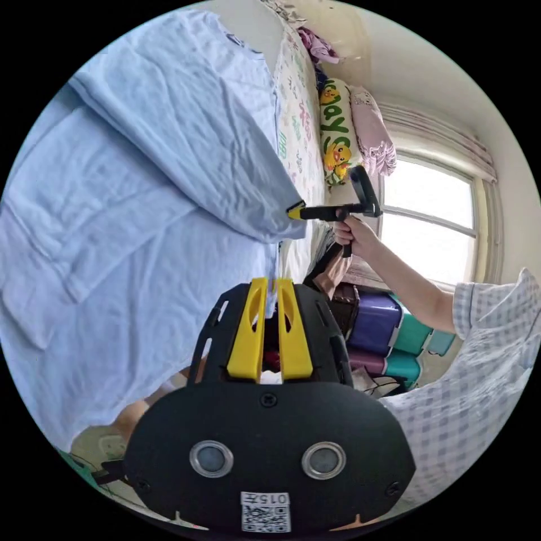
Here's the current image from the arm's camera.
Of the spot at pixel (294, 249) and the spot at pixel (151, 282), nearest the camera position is the spot at pixel (151, 282).
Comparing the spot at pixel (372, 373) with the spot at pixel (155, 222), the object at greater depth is the spot at pixel (372, 373).
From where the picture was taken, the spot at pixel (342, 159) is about 85 cm away.
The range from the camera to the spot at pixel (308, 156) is 61 cm.
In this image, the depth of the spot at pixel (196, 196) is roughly 16 cm.
